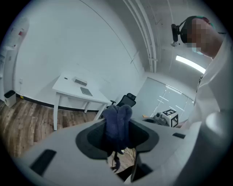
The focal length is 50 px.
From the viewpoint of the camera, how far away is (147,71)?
2208 mm

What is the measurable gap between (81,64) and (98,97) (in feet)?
2.114

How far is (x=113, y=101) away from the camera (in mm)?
1537

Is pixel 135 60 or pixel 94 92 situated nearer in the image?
pixel 94 92

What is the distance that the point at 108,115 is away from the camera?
103 mm

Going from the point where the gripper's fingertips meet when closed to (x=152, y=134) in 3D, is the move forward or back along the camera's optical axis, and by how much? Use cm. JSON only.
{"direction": "back", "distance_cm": 5.7}

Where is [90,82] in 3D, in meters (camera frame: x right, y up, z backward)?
(-0.540, 0.216, -1.058)

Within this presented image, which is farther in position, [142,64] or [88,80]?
[142,64]

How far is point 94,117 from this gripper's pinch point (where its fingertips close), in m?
1.428

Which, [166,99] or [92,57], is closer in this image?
[92,57]

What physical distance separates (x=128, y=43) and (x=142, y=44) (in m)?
0.648

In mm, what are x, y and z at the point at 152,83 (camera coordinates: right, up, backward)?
(1478, 401, -2005)

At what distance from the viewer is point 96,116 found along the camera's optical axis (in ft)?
3.100

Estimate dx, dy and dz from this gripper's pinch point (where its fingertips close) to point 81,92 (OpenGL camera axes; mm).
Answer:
(-445, 57, -502)

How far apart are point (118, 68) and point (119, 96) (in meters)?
0.999

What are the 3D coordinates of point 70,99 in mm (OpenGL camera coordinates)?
(-880, -120, -862)

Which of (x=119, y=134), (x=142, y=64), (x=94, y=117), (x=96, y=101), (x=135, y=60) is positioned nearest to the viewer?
(x=119, y=134)

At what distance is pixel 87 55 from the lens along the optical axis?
762mm

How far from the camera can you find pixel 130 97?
1617 millimetres

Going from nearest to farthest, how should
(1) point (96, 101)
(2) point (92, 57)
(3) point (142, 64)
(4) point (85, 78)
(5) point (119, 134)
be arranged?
(5) point (119, 134)
(1) point (96, 101)
(2) point (92, 57)
(4) point (85, 78)
(3) point (142, 64)

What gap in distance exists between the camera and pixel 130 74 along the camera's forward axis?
172.1cm

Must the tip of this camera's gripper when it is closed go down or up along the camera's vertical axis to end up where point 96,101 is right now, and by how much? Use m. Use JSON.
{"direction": "down", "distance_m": 0.058}

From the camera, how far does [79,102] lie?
1.020 m

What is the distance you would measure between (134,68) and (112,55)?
931mm

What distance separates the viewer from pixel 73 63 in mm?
680

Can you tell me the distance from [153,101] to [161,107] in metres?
0.373

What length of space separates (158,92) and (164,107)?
59.5 centimetres
